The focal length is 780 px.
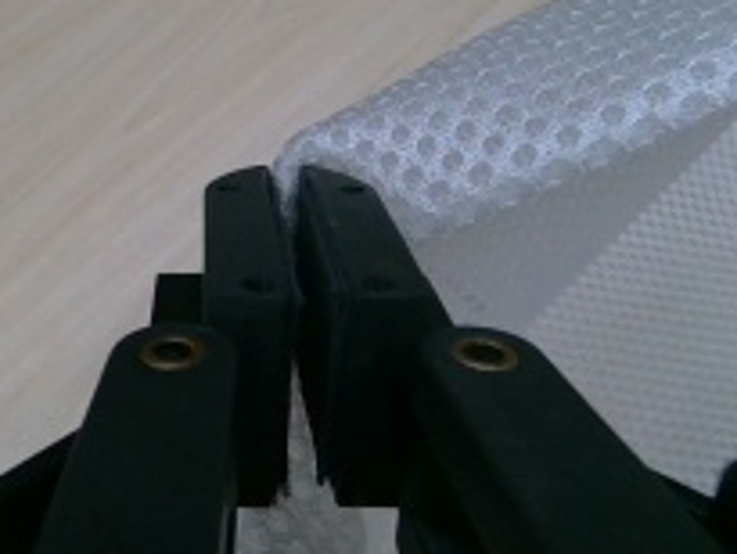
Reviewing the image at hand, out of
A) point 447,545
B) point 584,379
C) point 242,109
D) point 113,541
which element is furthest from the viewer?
point 242,109

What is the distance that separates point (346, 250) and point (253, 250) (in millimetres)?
11

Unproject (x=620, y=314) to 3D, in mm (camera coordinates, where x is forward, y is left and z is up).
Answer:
(269, -79, -12)

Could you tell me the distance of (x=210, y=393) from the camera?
0.219 feet

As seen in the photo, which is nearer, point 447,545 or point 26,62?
point 447,545

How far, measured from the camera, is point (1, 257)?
272 millimetres

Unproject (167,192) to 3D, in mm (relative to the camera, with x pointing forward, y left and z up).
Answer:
(283, 75, 31)

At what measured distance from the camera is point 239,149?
0.951 feet

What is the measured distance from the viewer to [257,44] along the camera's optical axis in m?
0.31

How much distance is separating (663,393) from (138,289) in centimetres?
17.3

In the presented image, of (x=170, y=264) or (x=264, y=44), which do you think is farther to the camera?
(x=264, y=44)

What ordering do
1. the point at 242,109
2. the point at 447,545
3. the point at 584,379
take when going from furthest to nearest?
the point at 242,109
the point at 584,379
the point at 447,545

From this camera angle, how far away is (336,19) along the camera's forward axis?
1.022 feet

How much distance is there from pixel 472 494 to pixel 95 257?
235mm

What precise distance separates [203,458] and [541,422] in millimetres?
28

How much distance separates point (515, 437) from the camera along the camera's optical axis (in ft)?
0.21

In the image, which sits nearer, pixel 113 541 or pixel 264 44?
pixel 113 541

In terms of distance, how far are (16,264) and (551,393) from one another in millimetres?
247

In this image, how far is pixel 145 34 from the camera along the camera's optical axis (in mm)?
309

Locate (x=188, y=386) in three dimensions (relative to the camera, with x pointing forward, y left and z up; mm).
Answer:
(68, 16, -10)

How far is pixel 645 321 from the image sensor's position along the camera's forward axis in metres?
0.27

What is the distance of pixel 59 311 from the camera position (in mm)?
265
